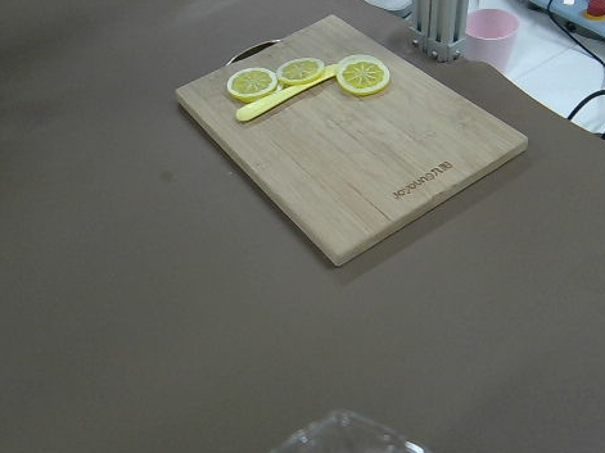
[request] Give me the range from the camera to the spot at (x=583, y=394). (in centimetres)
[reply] 43.7 cm.
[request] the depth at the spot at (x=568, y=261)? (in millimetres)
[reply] 517 mm.
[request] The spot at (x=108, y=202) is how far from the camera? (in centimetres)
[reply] 62.6 cm.
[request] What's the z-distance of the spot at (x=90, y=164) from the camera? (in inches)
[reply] 26.3 in.
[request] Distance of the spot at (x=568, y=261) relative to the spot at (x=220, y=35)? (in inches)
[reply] 21.4 in.
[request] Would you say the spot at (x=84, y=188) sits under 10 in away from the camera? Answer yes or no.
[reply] No.
